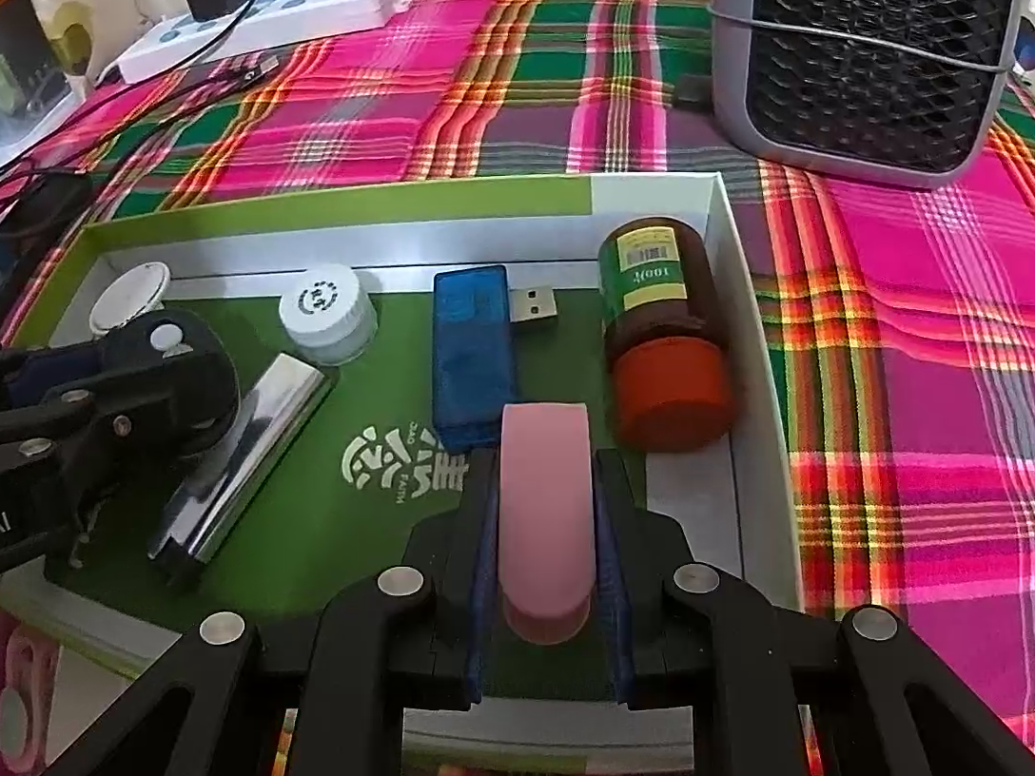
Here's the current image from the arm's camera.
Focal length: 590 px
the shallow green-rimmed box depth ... 194 millimeters
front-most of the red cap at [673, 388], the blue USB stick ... the red cap
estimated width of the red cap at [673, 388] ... 27 millimeters
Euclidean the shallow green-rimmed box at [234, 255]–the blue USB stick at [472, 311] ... 102 millimeters
